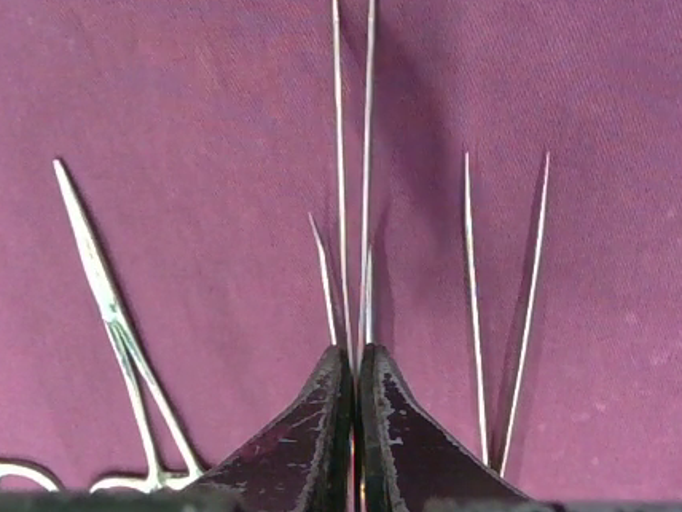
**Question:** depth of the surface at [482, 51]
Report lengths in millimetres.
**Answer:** 140 millimetres or so.

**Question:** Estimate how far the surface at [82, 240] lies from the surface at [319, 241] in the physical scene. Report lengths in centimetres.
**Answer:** Looks like 6.0 centimetres.

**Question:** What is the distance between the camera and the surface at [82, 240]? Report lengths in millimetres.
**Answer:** Looks like 175 millimetres.

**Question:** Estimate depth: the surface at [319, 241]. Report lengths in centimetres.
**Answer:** I'd estimate 16.5 centimetres.

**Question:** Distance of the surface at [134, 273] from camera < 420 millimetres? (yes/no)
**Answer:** Yes

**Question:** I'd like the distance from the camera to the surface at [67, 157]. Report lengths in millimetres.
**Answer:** Estimated at 165 millimetres.

